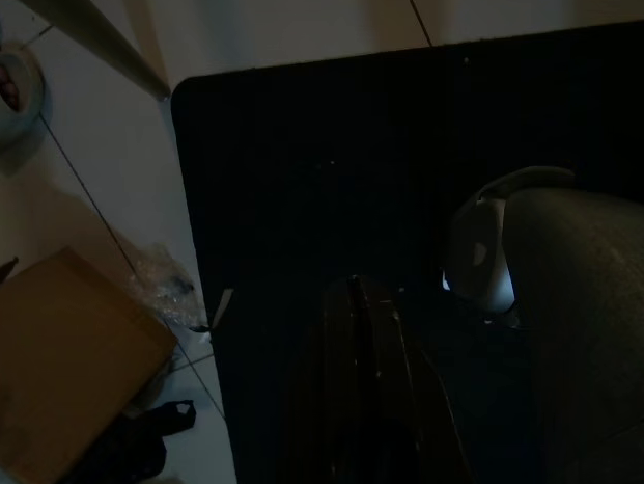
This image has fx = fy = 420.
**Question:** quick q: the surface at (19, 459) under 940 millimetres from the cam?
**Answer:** yes

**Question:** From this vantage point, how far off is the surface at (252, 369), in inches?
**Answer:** Depth: 29.1 inches.

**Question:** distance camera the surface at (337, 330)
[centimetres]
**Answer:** 8.0 centimetres from the camera.

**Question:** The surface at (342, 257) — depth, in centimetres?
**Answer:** Maybe 65.7 centimetres.

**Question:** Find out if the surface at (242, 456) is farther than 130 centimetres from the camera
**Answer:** no

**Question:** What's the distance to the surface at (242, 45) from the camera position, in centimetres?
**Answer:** Roughly 61.1 centimetres from the viewpoint.

